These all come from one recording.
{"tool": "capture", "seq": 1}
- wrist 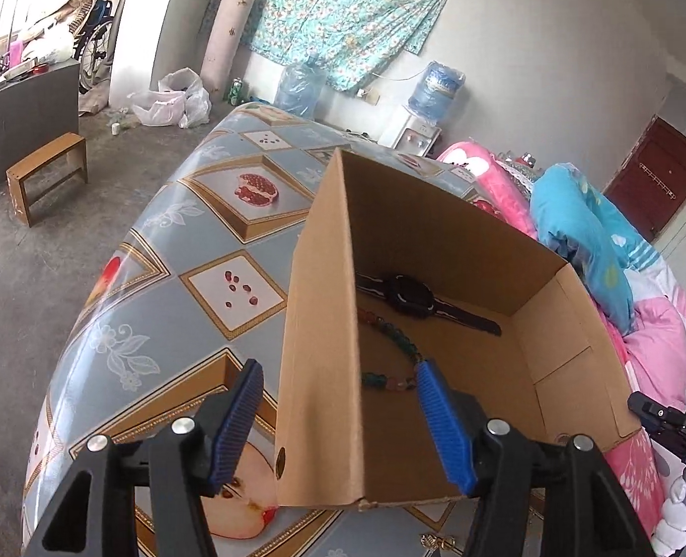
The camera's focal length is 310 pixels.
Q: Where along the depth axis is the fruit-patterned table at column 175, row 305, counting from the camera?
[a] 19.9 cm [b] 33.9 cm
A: a
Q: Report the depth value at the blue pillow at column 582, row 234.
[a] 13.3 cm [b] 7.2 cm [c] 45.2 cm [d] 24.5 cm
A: c
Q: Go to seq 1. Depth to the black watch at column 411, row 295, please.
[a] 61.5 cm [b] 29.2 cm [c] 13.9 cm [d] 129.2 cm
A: b
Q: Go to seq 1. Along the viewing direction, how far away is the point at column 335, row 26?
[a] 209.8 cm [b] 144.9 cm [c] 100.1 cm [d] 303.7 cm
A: b
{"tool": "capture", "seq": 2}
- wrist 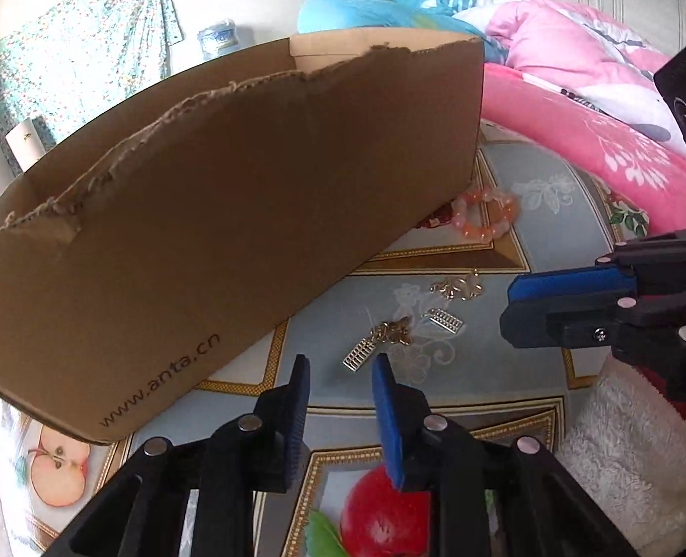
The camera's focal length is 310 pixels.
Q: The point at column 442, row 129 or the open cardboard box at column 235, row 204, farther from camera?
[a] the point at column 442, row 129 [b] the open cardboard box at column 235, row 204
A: a
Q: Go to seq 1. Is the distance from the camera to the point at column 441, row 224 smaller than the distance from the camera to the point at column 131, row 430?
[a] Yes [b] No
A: b
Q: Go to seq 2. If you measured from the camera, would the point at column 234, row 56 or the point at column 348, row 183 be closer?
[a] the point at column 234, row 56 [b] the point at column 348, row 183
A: b
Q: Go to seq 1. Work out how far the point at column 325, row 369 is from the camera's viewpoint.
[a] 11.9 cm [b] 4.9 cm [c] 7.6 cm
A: a
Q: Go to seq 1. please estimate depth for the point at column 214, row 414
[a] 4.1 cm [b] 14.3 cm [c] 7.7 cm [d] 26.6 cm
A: c
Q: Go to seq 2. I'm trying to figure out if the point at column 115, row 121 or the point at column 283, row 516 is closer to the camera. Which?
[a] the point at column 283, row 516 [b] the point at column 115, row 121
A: a
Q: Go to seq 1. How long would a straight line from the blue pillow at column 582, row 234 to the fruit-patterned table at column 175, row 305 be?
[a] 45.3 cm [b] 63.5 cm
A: b
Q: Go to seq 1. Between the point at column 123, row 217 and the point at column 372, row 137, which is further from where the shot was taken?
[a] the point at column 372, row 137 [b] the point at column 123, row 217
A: a
